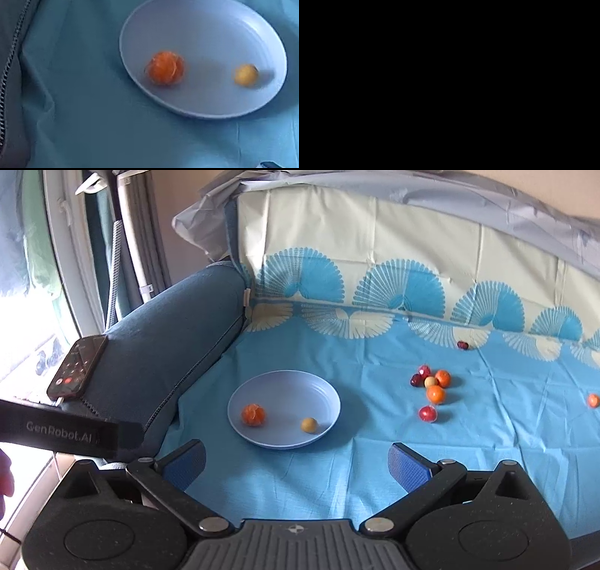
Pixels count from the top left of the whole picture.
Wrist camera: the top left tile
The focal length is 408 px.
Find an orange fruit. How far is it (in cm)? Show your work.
Location: (164, 69)
Edge pixels: (145, 68), (184, 68)
Apparent size = 184 - 145 = 39 px
Actual size ~ 4.3 cm
Depth = focal length * actual size / apparent size = 408 * 4.3 / 39 = 45.0 cm
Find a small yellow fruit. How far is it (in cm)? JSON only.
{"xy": [244, 74], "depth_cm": 45.2}
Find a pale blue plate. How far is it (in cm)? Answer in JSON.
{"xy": [266, 50], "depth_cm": 48.4}
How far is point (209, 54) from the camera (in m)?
0.49
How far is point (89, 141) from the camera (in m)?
0.40
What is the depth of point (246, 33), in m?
0.51
